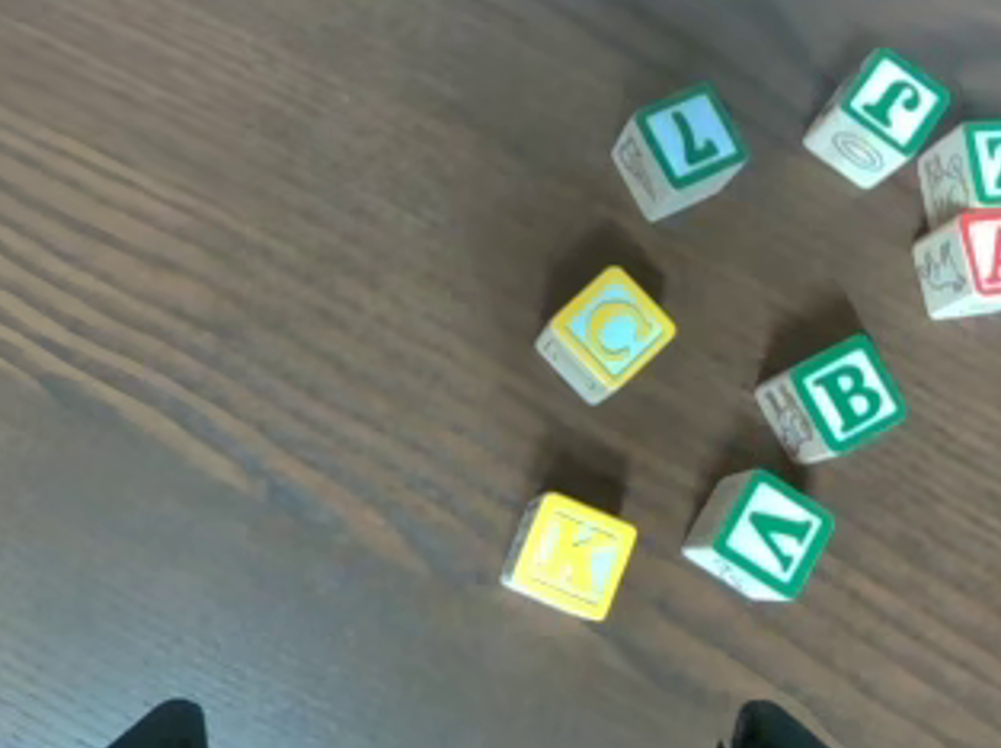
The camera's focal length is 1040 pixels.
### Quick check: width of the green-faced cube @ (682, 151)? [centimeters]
About 3.9 cm

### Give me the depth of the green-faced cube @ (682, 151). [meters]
About 0.334 m

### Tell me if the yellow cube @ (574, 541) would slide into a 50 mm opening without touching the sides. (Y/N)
Y

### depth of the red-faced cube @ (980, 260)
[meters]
About 0.339 m

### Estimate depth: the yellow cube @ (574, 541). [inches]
About 12.2 in

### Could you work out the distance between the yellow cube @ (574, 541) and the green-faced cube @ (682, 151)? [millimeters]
About 130 mm

